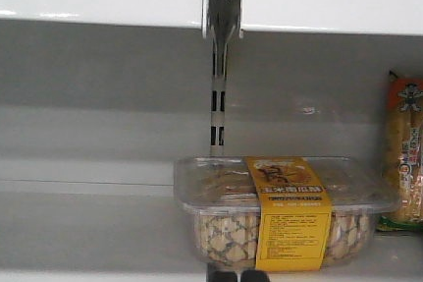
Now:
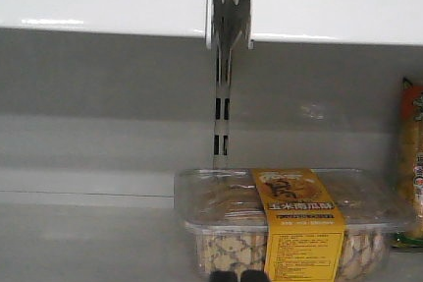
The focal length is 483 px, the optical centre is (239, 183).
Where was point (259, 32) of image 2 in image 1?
[250, 23]
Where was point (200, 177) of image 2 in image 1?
[198, 164]
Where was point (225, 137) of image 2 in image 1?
[221, 128]
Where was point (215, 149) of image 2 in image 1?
[212, 140]
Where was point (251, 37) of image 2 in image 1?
[241, 27]
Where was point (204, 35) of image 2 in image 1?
[201, 26]
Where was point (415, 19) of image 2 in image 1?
[385, 11]
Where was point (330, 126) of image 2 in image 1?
[320, 117]
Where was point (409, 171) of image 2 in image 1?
[395, 159]
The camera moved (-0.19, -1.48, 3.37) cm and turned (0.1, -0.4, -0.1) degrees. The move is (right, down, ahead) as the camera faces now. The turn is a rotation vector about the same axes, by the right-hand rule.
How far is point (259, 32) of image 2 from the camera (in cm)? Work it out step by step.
In image 1: (250, 23)
Lens distortion: small
Without the rotation = (250, 23) rotated by (-0.1, 0.4, 0.1) degrees = (254, 24)
Parallax in y = 24 - 32 = -8 px, too small to triangulate
Depth by eye ≈ 22.4 cm
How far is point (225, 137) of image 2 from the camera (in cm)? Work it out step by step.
In image 1: (221, 128)
Lens distortion: small
Without the rotation = (221, 128) rotated by (-0.1, 0.4, 0.1) degrees = (224, 129)
Parallax in y = 129 - 137 = -8 px, too small to triangulate
Depth by eye ≈ 64.5 cm
